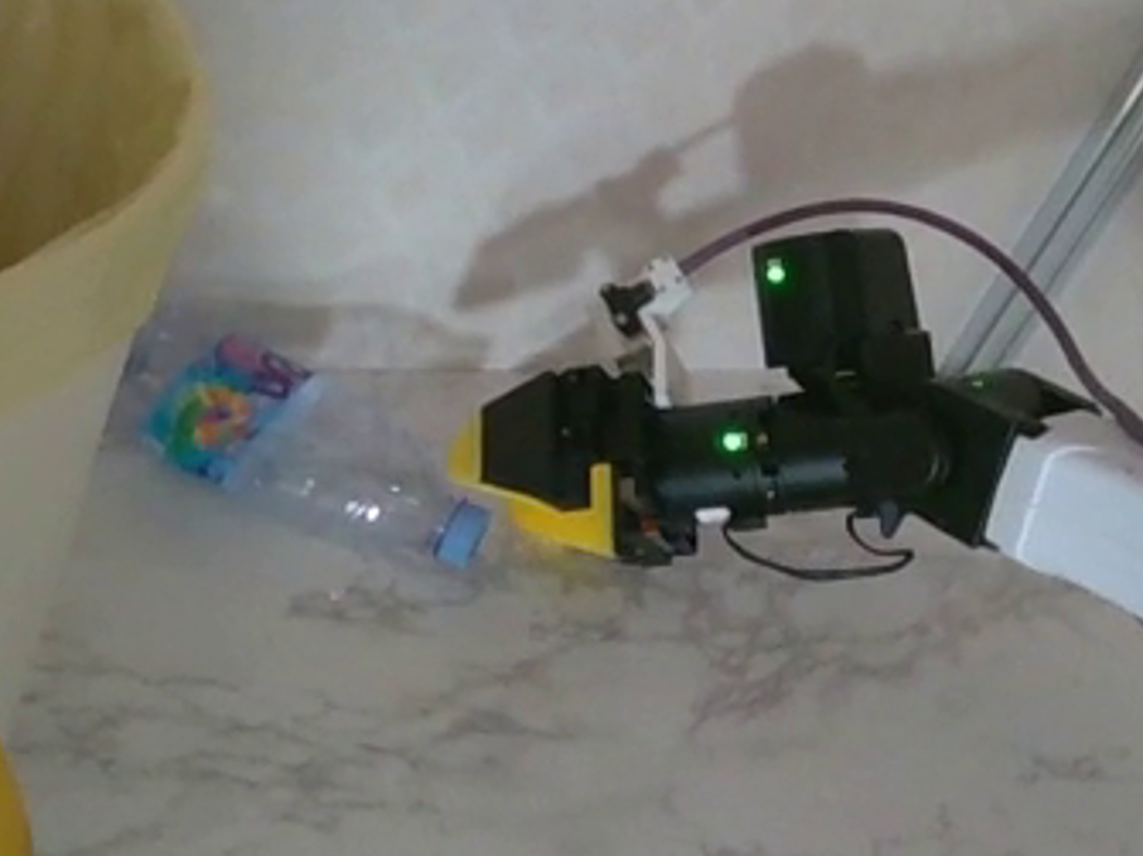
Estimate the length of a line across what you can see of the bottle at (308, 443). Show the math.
Real size ~ 7.4 cm
Opposite edges: (275, 512), (339, 380)
Size in the image = sqrt((339 - 275)**2 + (512 - 380)**2) = 147 px
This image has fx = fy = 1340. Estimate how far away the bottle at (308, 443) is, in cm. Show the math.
Depth = focal length * real size / size in the image = 1340 * 7.4 / 147 = 67.5 cm
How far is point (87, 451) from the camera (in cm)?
34.1
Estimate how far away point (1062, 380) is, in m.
1.002
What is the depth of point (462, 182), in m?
0.701
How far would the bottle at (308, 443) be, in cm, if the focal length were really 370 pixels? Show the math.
Depth = focal length * real size / size in the image = 370 * 7.4 / 147 = 18.6 cm
